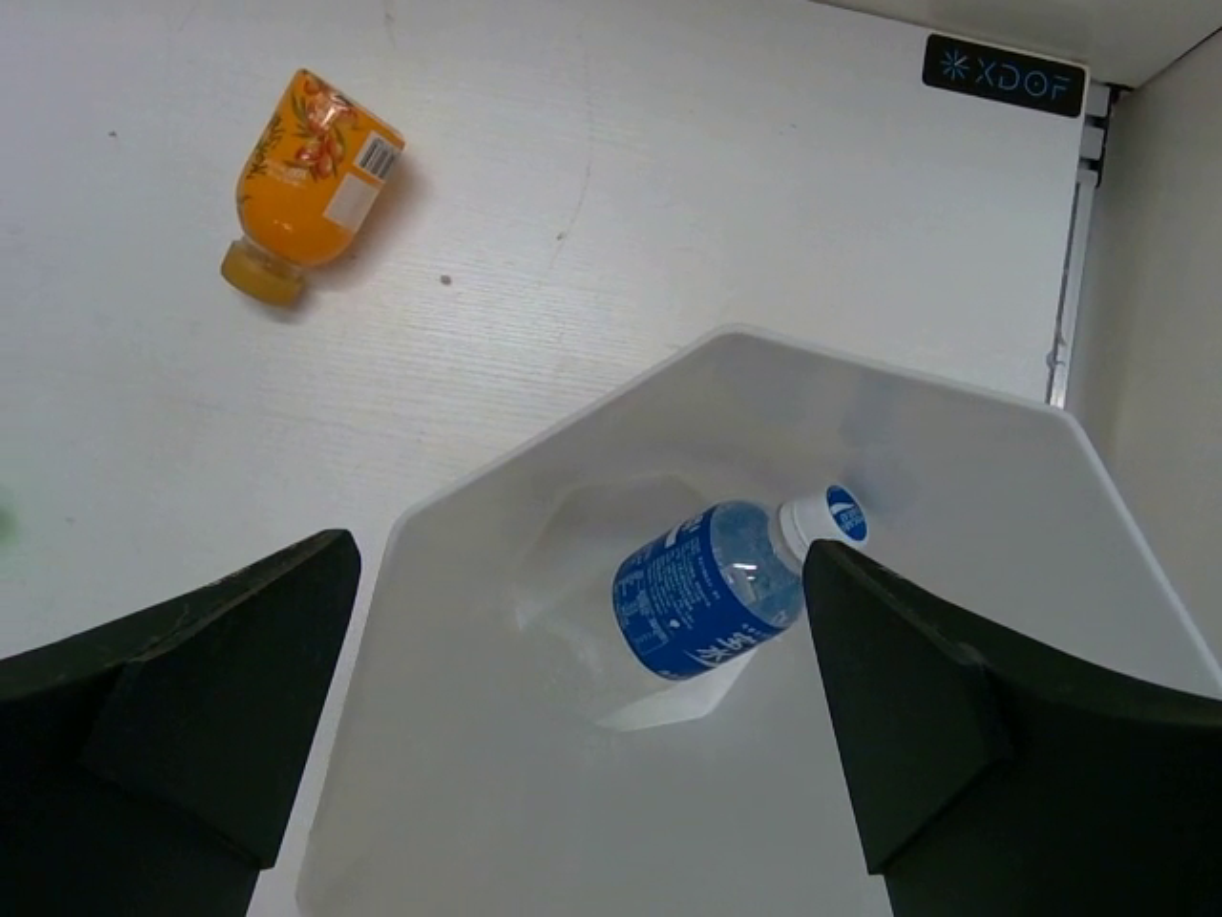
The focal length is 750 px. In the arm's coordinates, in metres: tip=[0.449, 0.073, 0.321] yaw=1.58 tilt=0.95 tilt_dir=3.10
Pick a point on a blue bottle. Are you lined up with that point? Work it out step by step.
Blue bottle: at (711, 591)
Going straight down, the gripper lands at: (562, 527)
Error right in the image ≈ 0.060 m
Error up in the image ≈ -0.024 m
Image right, in the arm's axes = (cos(yaw), sin(yaw)) = (cos(1.58), sin(1.58)) = (-0.009, 1.000)
Image up, in the arm's axes = (-sin(yaw), cos(yaw)) = (-1.000, -0.009)
Move = error right × image right + error up × image up = 0.060 × (-0.009, 1.000) + (-0.024) × (-1.000, -0.009) = (0.023, 0.060) m
Goal = tip + move = (0.449, 0.073) + (0.023, 0.060) = (0.472, 0.133) m
Distance to move = √(0.023² + 0.060²) = 0.064 m
Lined up (within 0.02 m)? 0.064 ≥ 0.02, so no
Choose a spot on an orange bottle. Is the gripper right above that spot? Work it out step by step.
Orange bottle: at (319, 161)
Going straight down, the gripper lands at: (562, 527)
Error right in the image ≈ -0.128 m
Error up in the image ≈ 0.187 m
Image right, in the arm's axes = (cos(yaw), sin(yaw)) = (cos(1.58), sin(1.58)) = (-0.009, 1.000)
Image up, in the arm's axes = (-sin(yaw), cos(yaw)) = (-1.000, -0.009)
Move = error right × image right + error up × image up = -0.128 × (-0.009, 1.000) + 0.187 × (-1.000, -0.009) = (-0.186, -0.130) m
Goal = tip + move = (0.449, 0.073) + (-0.186, -0.130) = (0.263, -0.057) m
Distance to move = √((-0.186)² + (-0.130)²) = 0.227 m
Lined up (within 0.02 m)? 0.227 ≥ 0.02, so no
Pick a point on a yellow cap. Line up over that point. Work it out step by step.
Yellow cap: at (260, 276)
Going straight down, the gripper lands at: (562, 527)
Error right in the image ≈ -0.169 m
Error up in the image ≈ 0.137 m
Image right, in the arm's axes = (cos(yaw), sin(yaw)) = (cos(1.58), sin(1.58)) = (-0.009, 1.000)
Image up, in the arm's axes = (-sin(yaw), cos(yaw)) = (-1.000, -0.009)
Move = error right × image right + error up × image up = -0.169 × (-0.009, 1.000) + 0.137 × (-1.000, -0.009) = (-0.135, -0.170) m
Goal = tip + move = (0.449, 0.073) + (-0.135, -0.170) = (0.314, -0.097) m
Distance to move = √((-0.135)² + (-0.170)²) = 0.217 m
Lined up already (within 0.02 m)? 0.217 ≥ 0.02, so no
